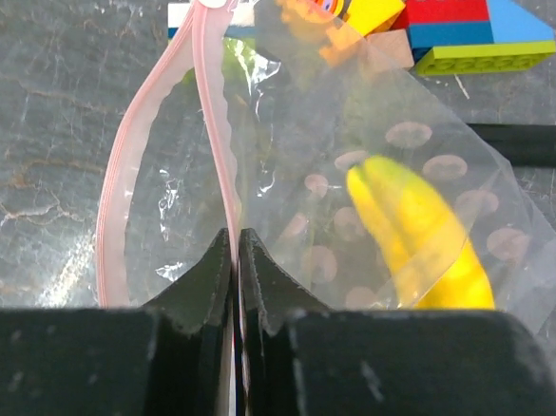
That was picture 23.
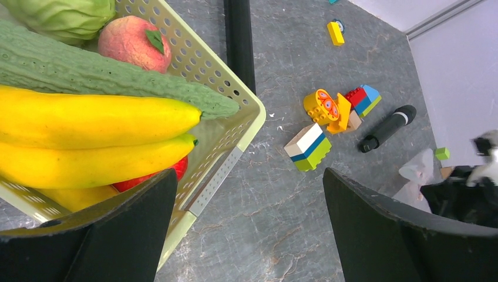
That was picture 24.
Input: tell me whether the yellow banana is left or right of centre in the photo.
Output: left
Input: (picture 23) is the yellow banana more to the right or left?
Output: right
